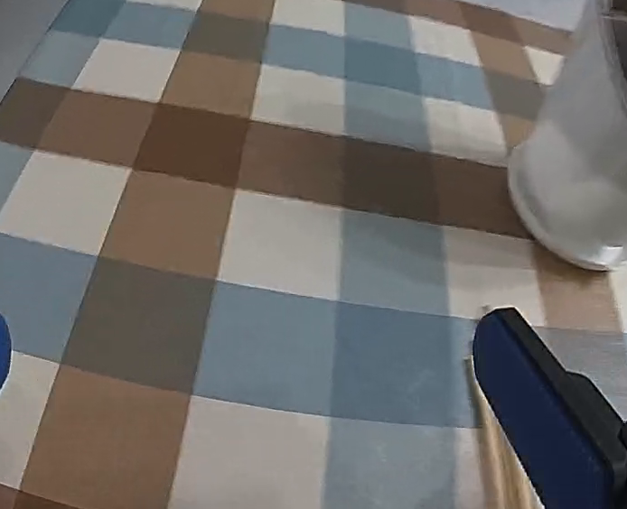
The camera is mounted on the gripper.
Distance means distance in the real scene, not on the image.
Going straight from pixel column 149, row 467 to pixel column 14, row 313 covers 101 mm.
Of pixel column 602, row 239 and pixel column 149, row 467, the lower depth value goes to pixel column 149, row 467.
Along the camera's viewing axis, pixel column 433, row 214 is 342 mm out.
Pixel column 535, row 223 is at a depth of 336 mm.
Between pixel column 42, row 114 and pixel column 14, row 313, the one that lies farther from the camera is pixel column 42, row 114.
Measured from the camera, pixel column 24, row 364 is 231 mm away.
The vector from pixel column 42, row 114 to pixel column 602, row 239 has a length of 364 mm.
